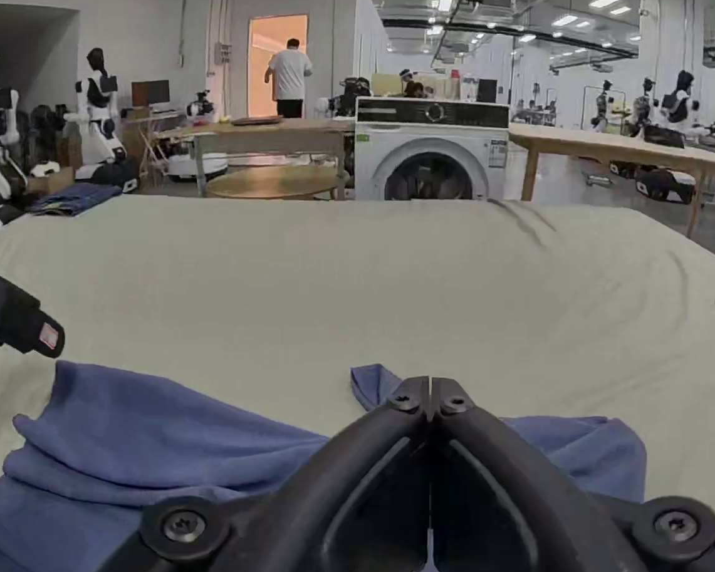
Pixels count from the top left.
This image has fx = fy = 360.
Please tell me the depth of the surface at (383,316) as seen from the camera. In m, please. Just the number. 0.453
Camera-to-surface at (677,19) range? In m, please. Just the number. 2.971
How far is the surface at (130,364) to the surface at (682,66)? In m, please. Just the number. 7.265
Range to the surface at (388,216)? In m, please. Just the number. 0.814
Find the depth of the surface at (130,364). In m, please. Just the number. 0.367
From the camera, how far is the surface at (175,29)? In m, please. Just the number. 4.501
Could you tell me how far apart the surface at (175,29) and the surface at (388,216) really are? In m, please. Just the number. 6.336
